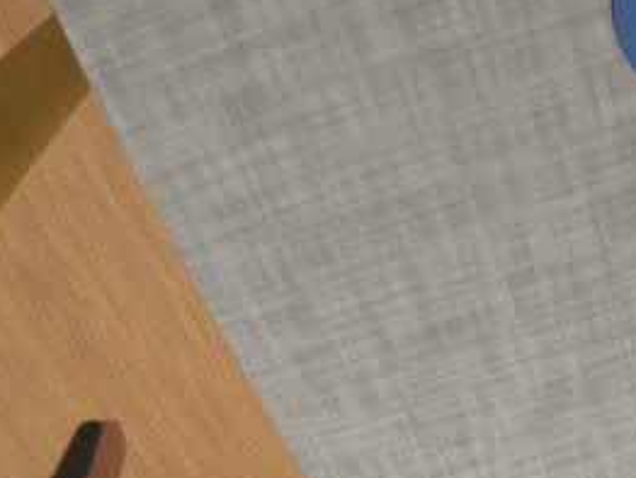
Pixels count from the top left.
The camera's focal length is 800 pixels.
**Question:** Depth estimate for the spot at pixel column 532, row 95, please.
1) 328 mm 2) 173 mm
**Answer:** 1

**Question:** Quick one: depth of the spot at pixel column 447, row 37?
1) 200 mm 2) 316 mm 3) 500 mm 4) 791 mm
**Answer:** 2

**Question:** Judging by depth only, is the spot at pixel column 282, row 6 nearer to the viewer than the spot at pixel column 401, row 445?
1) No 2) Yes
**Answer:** 2

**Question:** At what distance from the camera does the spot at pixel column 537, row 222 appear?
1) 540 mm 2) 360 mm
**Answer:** 2

